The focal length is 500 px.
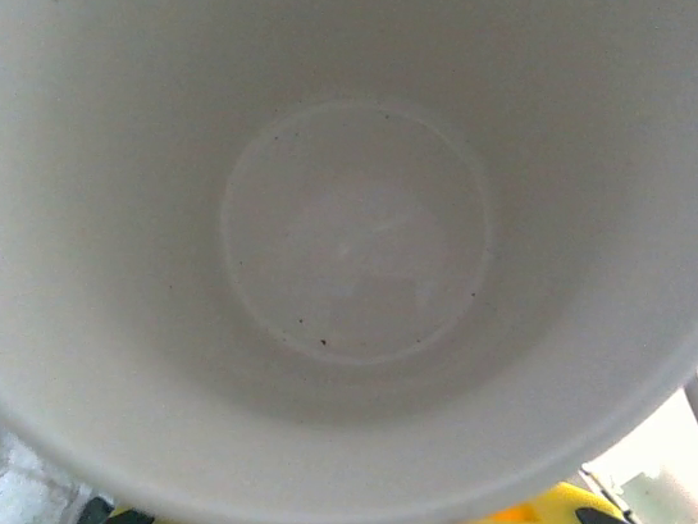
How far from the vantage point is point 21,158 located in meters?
0.068

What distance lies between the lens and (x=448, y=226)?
12.6cm

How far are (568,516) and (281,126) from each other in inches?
4.01

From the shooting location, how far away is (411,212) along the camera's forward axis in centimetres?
12.8

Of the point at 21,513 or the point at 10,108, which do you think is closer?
the point at 10,108

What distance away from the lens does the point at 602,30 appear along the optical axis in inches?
2.84

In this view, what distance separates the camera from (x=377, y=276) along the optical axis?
0.127 meters

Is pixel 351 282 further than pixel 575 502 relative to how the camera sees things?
Yes

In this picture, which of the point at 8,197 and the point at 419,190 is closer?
the point at 8,197

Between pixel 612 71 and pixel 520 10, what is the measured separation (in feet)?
0.070

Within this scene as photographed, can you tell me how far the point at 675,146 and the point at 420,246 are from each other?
0.071m

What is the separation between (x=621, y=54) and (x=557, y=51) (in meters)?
0.014

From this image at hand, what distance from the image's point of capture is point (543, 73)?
0.286ft

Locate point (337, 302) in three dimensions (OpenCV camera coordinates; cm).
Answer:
(-0.3, 1.0, 12.6)

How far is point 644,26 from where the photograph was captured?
0.215ft

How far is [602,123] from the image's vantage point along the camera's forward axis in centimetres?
7.6

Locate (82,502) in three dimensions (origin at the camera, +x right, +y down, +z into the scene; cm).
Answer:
(-26.5, 24.0, 49.7)
